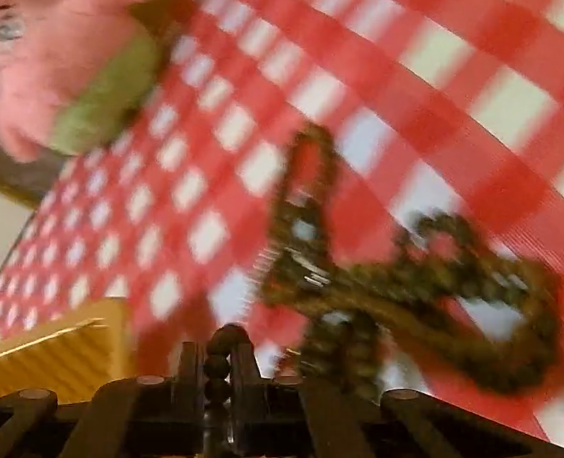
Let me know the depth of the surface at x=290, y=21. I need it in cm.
32.6 cm.
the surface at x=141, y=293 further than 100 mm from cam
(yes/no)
Yes.
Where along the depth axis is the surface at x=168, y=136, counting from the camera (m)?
0.408 m.
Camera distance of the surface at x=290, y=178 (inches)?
10.7 in.
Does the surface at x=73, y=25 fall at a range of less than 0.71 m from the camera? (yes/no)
Yes.
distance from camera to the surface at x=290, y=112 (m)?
0.293 m.
